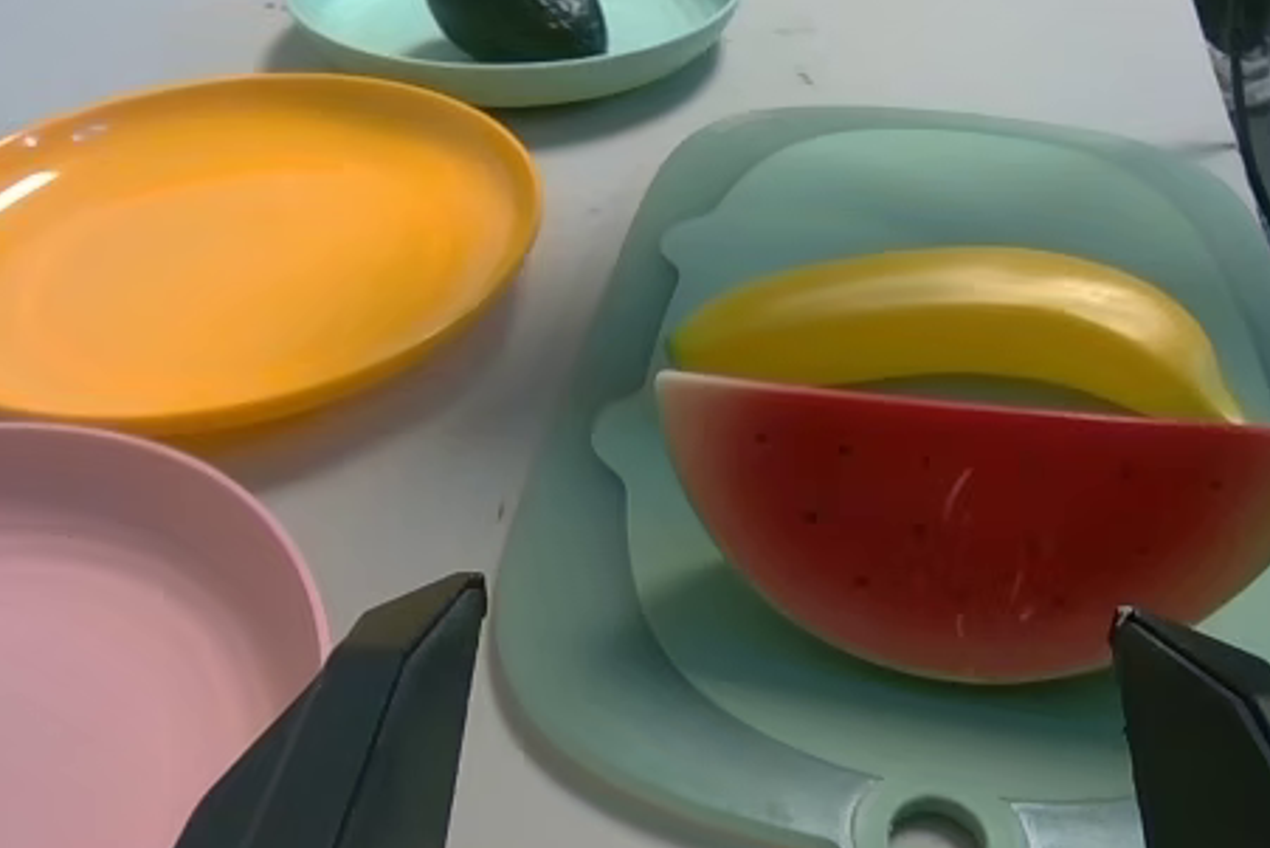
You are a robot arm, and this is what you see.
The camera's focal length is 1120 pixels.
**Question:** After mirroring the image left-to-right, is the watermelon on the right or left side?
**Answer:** left

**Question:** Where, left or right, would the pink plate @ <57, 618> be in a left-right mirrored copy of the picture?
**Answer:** right

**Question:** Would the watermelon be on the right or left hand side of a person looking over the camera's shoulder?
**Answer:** right

